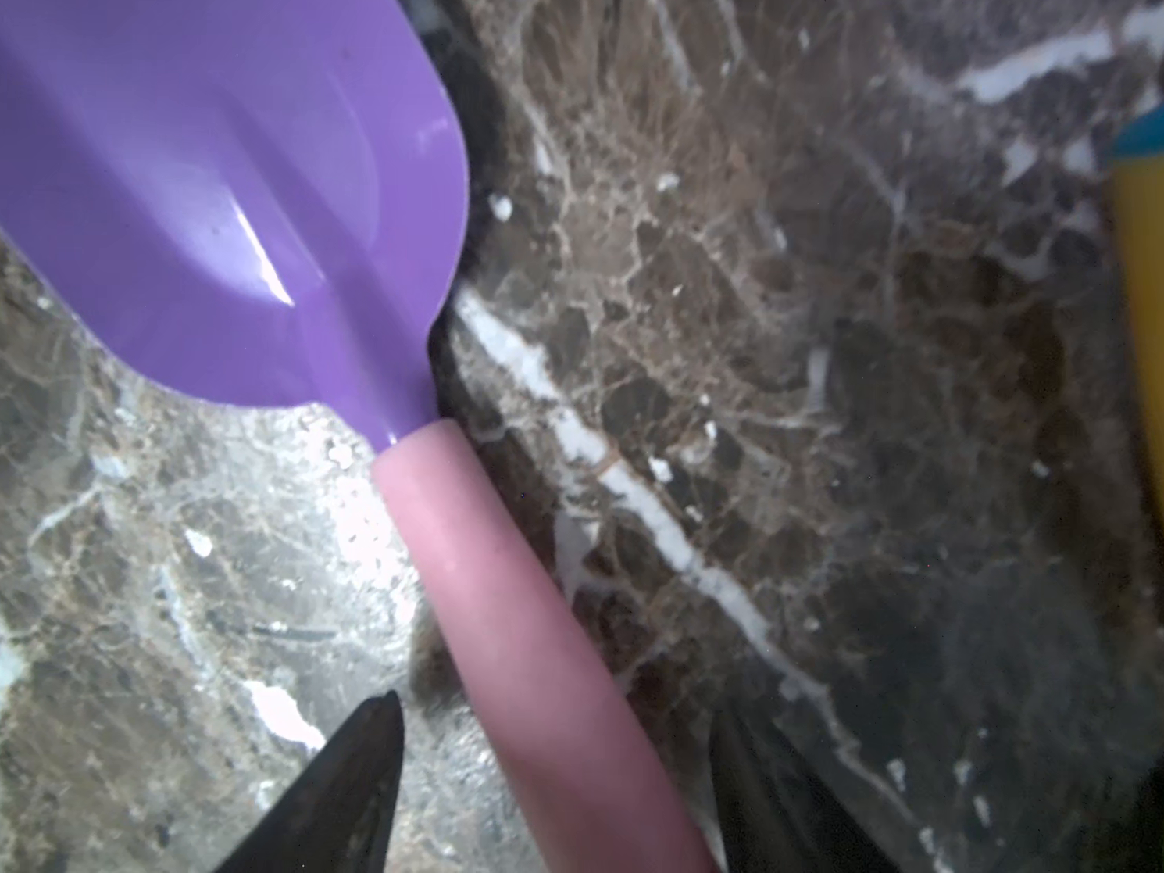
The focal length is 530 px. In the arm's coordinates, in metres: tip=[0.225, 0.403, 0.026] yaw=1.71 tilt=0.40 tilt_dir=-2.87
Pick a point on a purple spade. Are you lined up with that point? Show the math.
Purple spade: pixel (172, 139)
Going straight down, the gripper lands at: (553, 717)
Offset right in the image ≈ -0.064 m
Offset up in the image ≈ 0.095 m
Image right, in the arm's axes = (cos(yaw), sin(yaw)) = (cos(1.71), sin(1.71)) = (-0.139, 0.990)
Image up, in the arm's axes = (-sin(yaw), cos(yaw)) = (-0.990, -0.139)
Move = offset right × image right + offset up × image up = -0.064 × (-0.139, 0.990) + 0.095 × (-0.990, -0.139) = (-0.085, -0.077) m
New position = tip + move = (0.225, 0.403) + (-0.085, -0.077) = (0.140, 0.326) m
Length of the move = √((-0.085)² + (-0.077)²) = 0.115 m
Lined up (within 0.02 m)? 0.115 ≥ 0.02, so no
